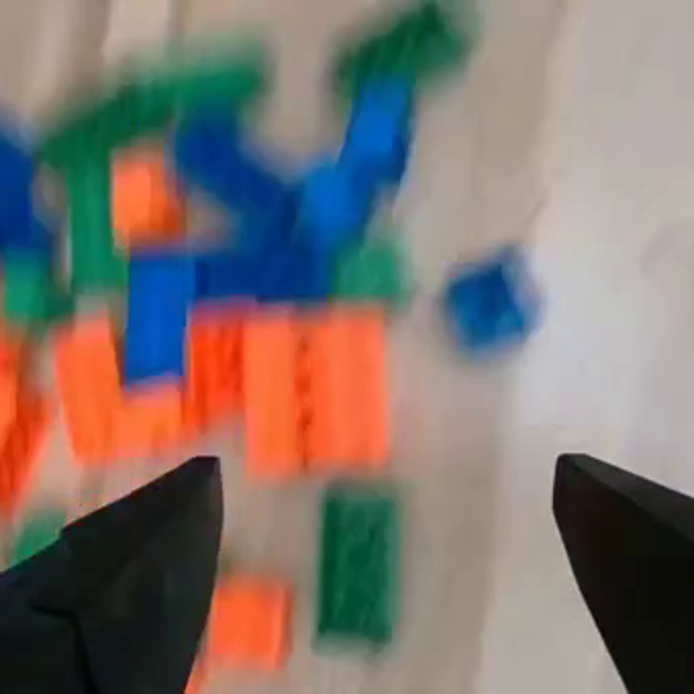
In the picture, do the jaws of the gripper sit to the left or to the right of the orange block at pixel (x=248, y=643)?
right
In which direction, left or right, would the blue brick at pixel (x=492, y=296) need to slide to be horizontally centred in this wrist-camera image?
left
To bring the orange block at pixel (x=248, y=643) to the green block at pixel (x=360, y=509), is the motion to the right or to the left in the image?
right
In this photo, which way must the green block at pixel (x=360, y=509) travel vertically to reach the orange block at pixel (x=248, y=643): up or down?
down
